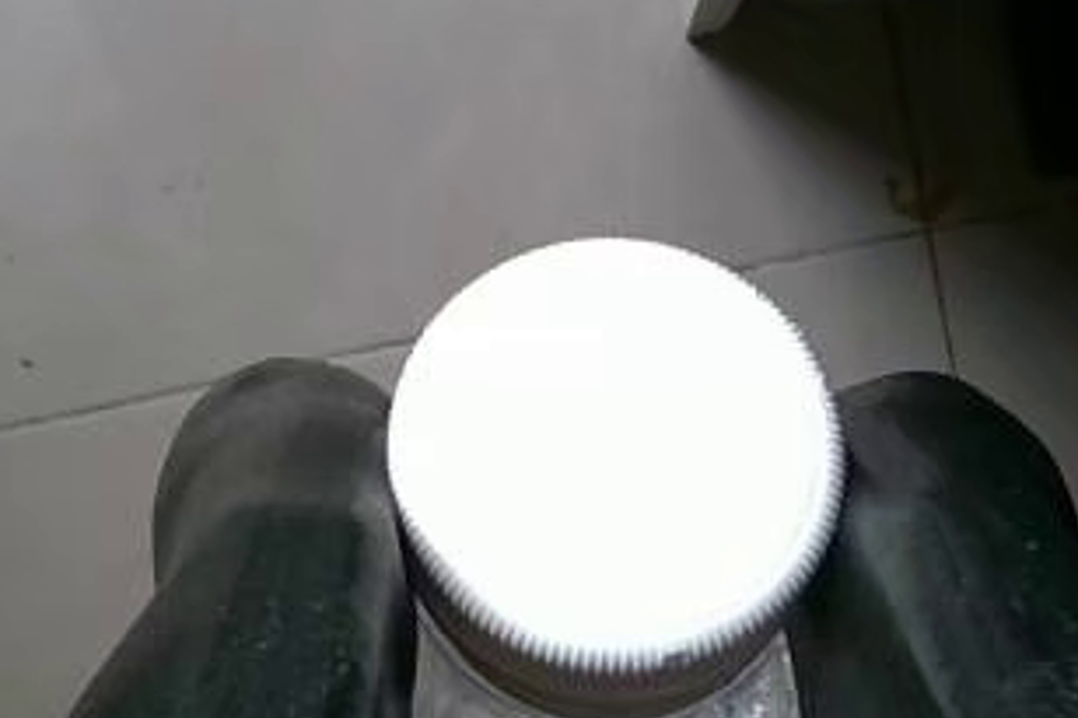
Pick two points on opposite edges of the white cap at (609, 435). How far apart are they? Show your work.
True span: about 3.0 cm
Edge pixels: (557, 245), (682, 701)
Span in the image = sqrt((682 - 557)^2 + (701 - 245)^2) = 473 px
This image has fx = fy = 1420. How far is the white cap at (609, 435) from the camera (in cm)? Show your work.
Depth = focal length * true span / span in the image = 1420 * 3.0 / 473 = 9.0 cm
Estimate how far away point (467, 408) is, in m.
0.085
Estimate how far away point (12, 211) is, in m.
0.665
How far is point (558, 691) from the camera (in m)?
0.085
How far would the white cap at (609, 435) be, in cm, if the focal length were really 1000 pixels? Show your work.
Depth = focal length * true span / span in the image = 1000 * 3.0 / 473 = 6.3 cm
